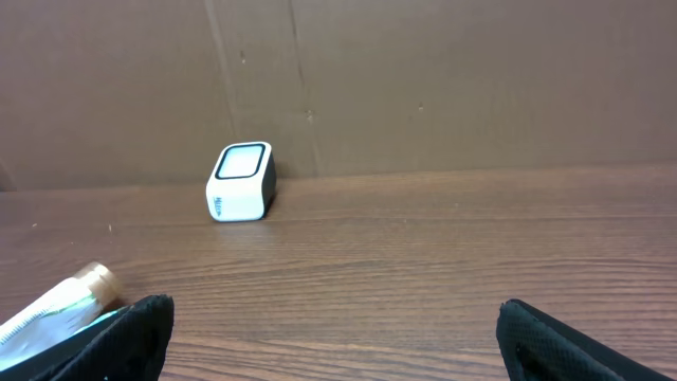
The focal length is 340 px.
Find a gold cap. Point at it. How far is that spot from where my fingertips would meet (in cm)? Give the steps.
Where the fingertips would meet: at (334, 315), depth ~ 9.5 cm
Gold cap: at (97, 276), depth ~ 35.3 cm
Ahead = object depth - fingertip depth = 35.3 - 9.5 = 25.8 cm
Right of the fingertips ~ -24.7 cm
Down from the fingertips ~ 5.6 cm
Distance = sqrt(ahead**2 + right**2 + down**2) = sqrt(25.8**2 + (-24.7)**2 + 5.6**2) = 36.2 cm
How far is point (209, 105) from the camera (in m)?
0.641
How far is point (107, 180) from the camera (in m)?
0.760
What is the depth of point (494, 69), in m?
0.535
